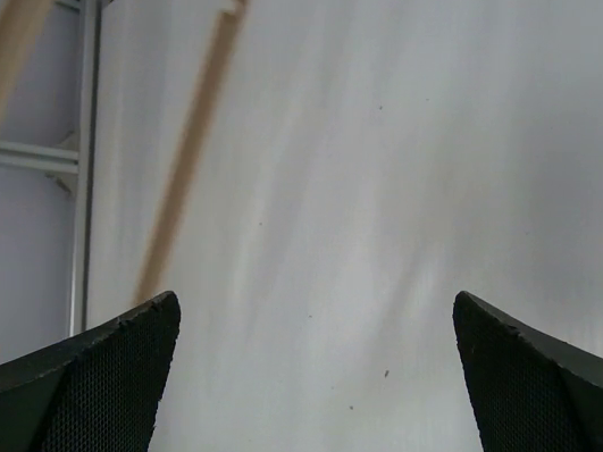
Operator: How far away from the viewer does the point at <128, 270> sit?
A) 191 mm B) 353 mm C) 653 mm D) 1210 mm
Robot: C
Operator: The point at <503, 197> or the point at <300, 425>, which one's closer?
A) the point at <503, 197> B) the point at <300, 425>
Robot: A
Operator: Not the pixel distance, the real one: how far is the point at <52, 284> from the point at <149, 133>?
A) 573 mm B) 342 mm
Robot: B
